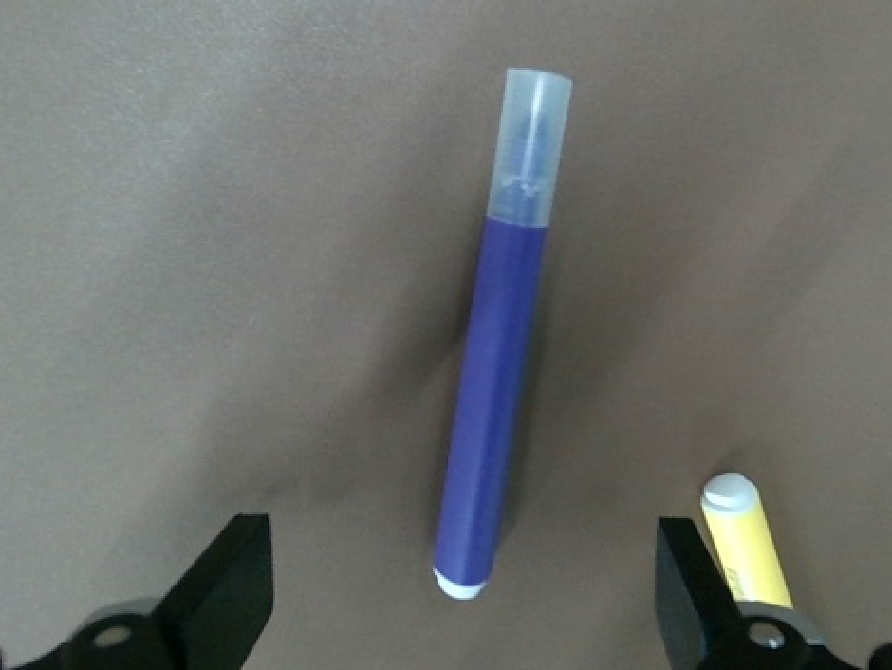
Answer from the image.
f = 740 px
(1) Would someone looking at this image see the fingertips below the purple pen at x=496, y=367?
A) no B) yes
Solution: B
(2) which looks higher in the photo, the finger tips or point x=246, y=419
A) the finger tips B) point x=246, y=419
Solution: B
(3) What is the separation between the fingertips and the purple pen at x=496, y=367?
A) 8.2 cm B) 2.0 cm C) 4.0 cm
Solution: C
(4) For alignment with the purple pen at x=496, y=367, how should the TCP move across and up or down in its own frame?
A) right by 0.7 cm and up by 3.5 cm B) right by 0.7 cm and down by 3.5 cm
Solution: A
